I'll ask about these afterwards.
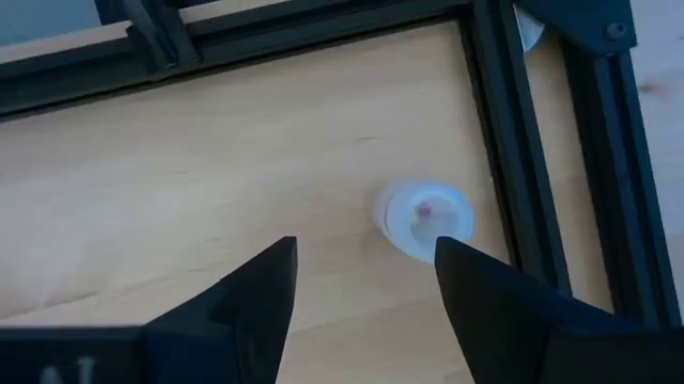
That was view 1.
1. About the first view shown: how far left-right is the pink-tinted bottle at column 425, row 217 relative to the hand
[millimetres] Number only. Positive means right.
+23
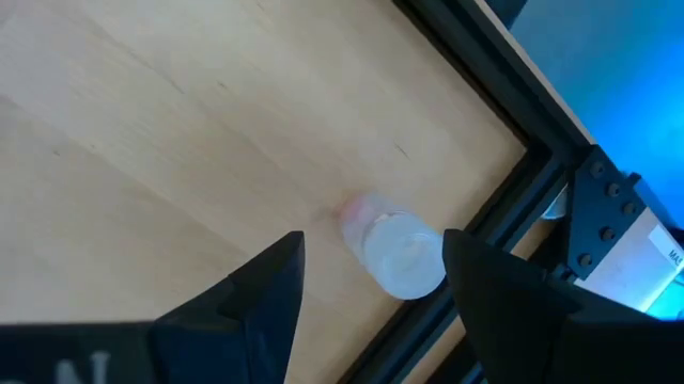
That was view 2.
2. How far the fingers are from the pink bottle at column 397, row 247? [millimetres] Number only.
32
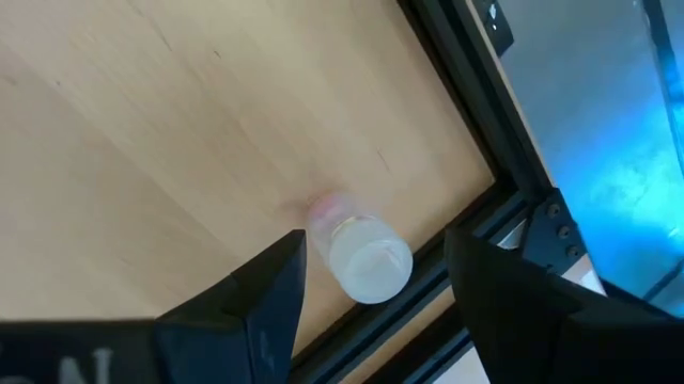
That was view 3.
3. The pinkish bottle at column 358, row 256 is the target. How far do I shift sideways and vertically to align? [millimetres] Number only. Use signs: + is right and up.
(-3, -16)
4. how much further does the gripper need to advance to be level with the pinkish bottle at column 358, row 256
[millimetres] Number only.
25
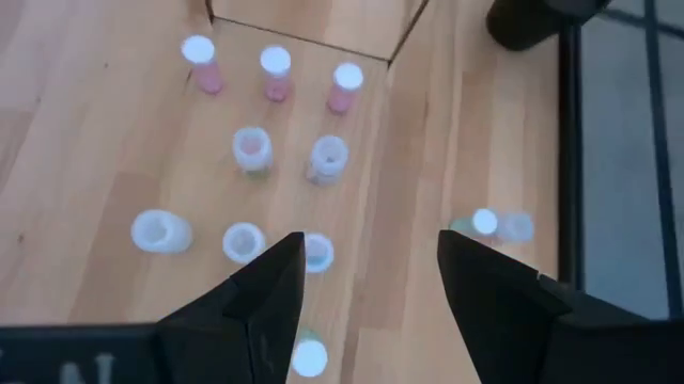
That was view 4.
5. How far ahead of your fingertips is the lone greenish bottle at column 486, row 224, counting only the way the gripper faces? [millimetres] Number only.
229
